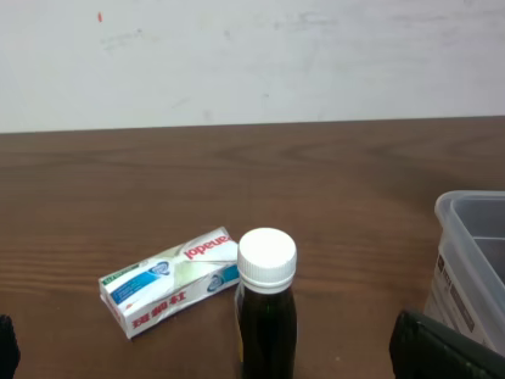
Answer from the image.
Viewed in portrait after an anticlockwise quarter-turn, does the white toothpaste box @ (155, 288) lie toward the bottom or top?

bottom

Suppose you trimmed away the left half of the picture. Would most of the white toothpaste box @ (155, 288) remain?

no

